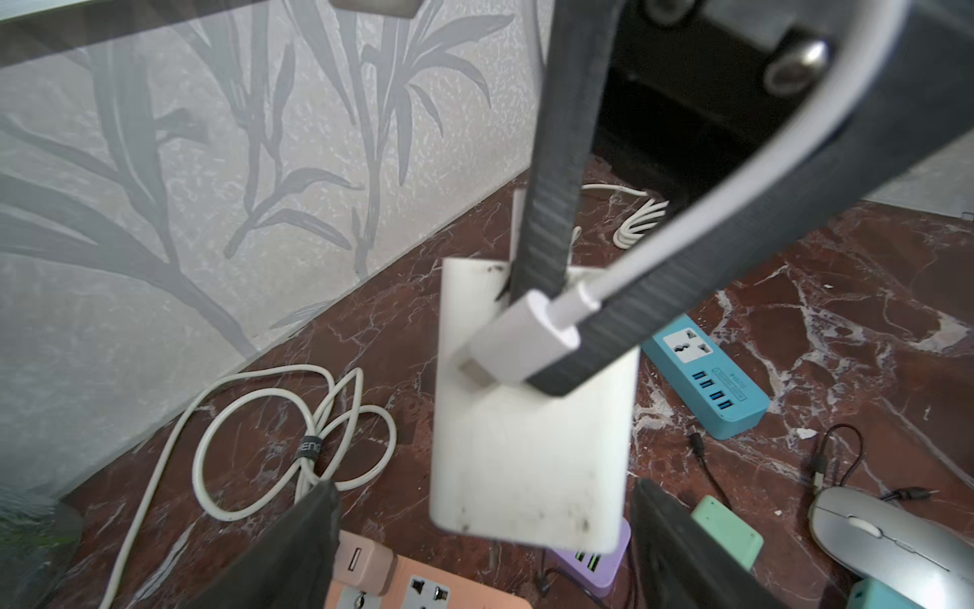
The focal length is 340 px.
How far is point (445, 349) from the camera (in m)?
0.078
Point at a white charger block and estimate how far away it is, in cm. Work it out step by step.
Position in the image: (527, 448)
Opposite edges: (434, 397), (632, 414)
Size in the image = √((632 - 434)² + (414 - 397)²) = 199 px
Real size ≈ 4.3 cm
Distance from the camera = focal length × real size / size in the image = 340 × 4.3 / 199 = 7.3 cm
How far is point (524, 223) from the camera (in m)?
0.062
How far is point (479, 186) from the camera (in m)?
0.720
